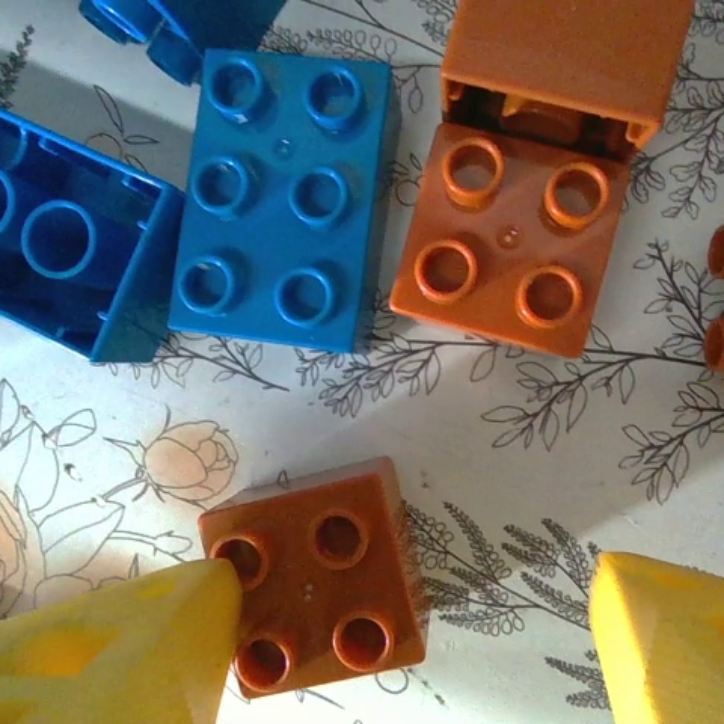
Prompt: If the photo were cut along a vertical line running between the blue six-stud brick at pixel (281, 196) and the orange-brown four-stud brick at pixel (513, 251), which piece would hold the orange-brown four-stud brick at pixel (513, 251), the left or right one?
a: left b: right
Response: b

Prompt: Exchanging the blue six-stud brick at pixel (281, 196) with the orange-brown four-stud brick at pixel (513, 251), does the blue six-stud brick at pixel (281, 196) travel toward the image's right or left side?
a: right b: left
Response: a

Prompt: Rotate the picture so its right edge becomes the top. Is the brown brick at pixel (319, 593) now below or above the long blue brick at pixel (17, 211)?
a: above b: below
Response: a

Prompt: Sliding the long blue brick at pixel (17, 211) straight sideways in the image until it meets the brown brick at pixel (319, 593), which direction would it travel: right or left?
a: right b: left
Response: a

